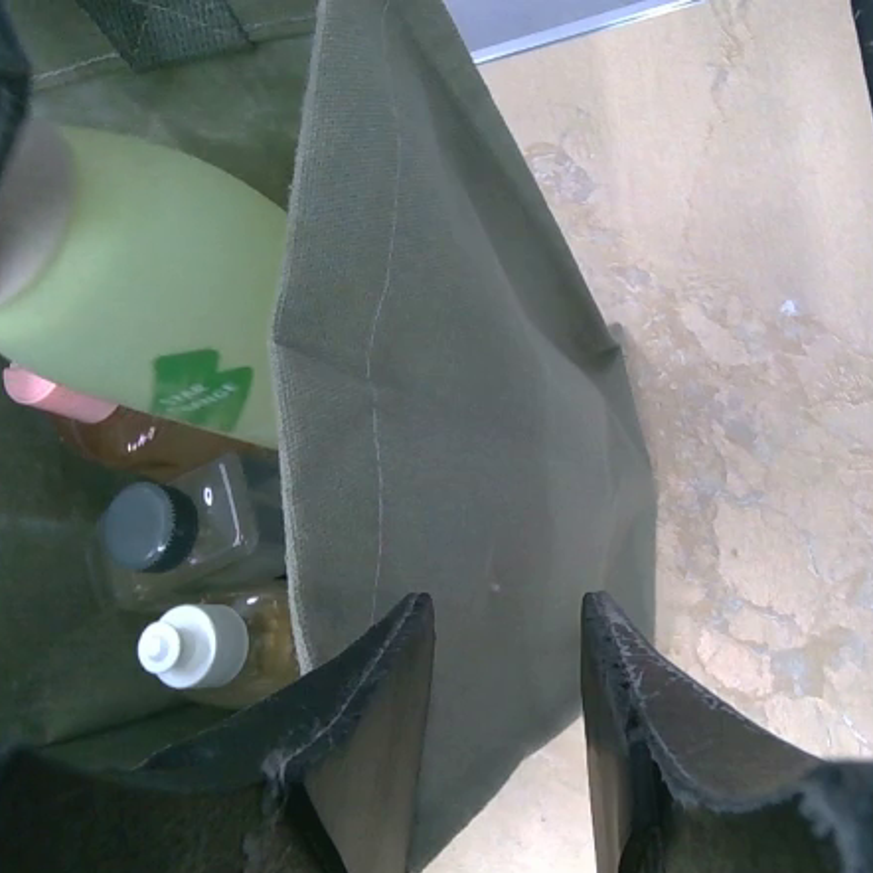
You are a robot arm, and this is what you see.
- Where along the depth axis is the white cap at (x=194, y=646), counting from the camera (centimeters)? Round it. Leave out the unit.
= 28
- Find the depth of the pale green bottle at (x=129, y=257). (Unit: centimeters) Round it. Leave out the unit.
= 18
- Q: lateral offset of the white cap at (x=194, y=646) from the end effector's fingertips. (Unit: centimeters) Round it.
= left by 12
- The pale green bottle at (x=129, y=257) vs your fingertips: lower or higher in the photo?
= higher
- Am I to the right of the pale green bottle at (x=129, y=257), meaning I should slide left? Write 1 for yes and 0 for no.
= 1
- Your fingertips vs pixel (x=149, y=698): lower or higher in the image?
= higher
